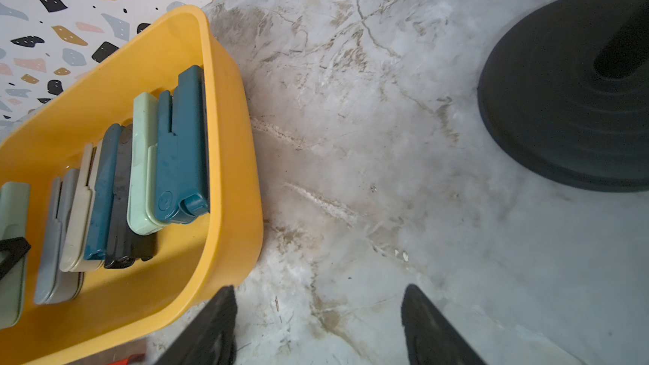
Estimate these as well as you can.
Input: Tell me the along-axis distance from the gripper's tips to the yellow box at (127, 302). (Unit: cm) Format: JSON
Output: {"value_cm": 9.3}
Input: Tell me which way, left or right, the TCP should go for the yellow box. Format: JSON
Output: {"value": "left"}
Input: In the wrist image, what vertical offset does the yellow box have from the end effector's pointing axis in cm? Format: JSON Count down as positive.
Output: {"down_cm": 13.6}
